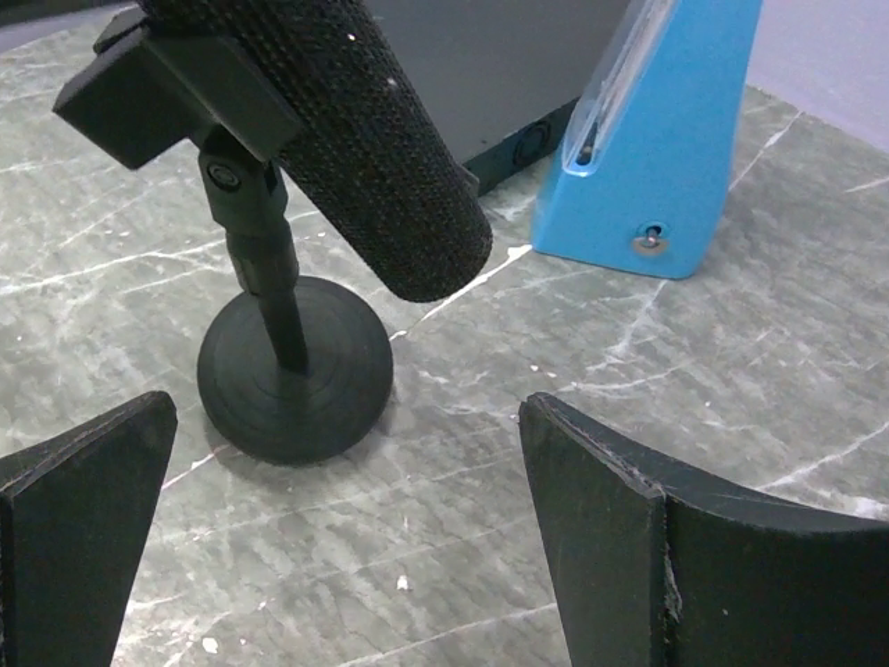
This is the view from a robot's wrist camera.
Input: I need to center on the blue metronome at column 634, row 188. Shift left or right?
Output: right
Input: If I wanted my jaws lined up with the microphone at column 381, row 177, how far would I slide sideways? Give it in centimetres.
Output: right by 0.9 cm
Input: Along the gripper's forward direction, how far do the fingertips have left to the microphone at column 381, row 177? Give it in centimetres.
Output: 5.5 cm
